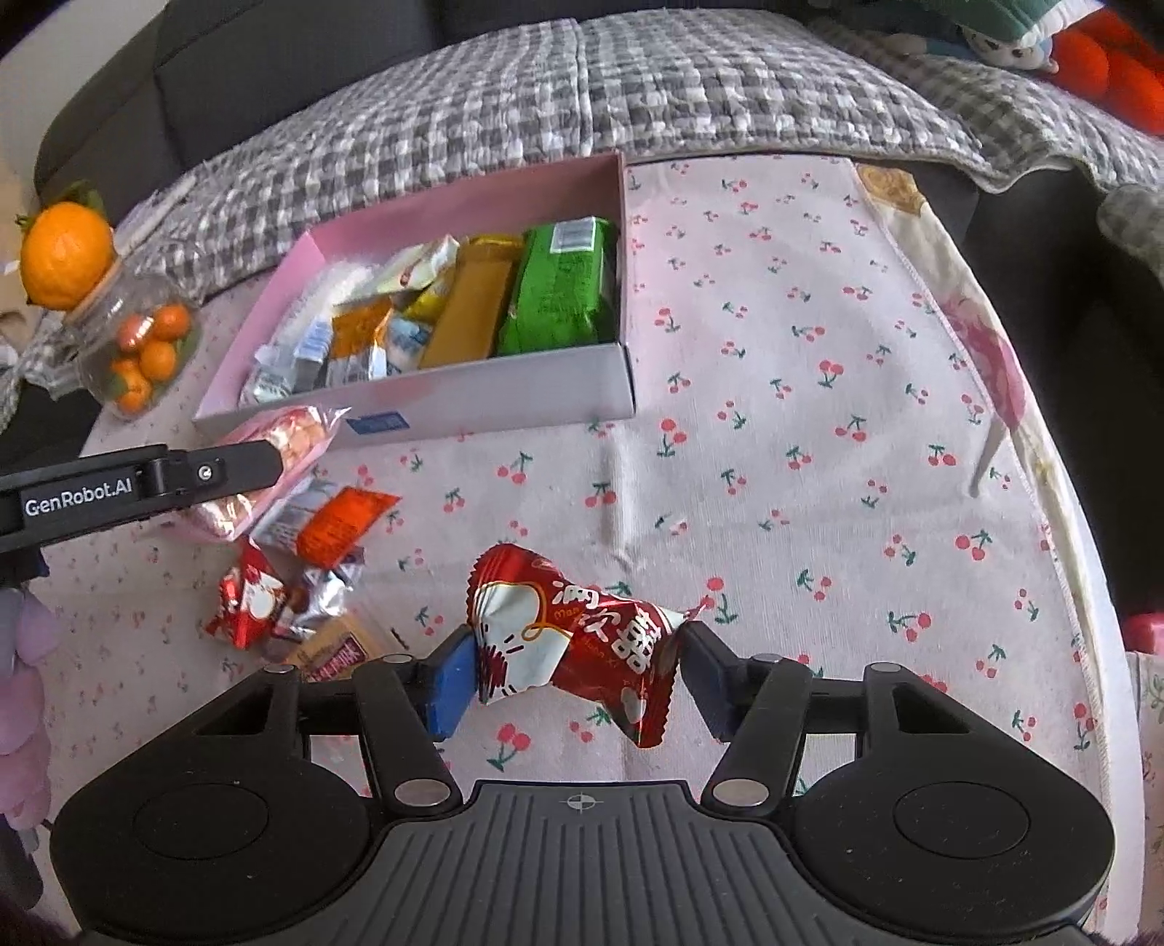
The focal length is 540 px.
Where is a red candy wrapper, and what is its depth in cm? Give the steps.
Position in the image: (575, 641)
Edge pixels: (467, 614), (675, 675)
Size in pixels = sqrt((675 - 467)^2 + (675 - 614)^2) = 217 px
Physical size ≈ 5.2 cm
Distance from the camera = focal length * physical size / size in pixels = 540 * 5.2 / 217 = 12.9 cm
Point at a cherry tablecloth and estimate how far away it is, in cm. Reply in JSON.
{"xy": [837, 452], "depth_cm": 21.1}
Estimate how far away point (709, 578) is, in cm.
19.7
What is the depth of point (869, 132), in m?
0.299
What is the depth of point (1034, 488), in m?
0.180
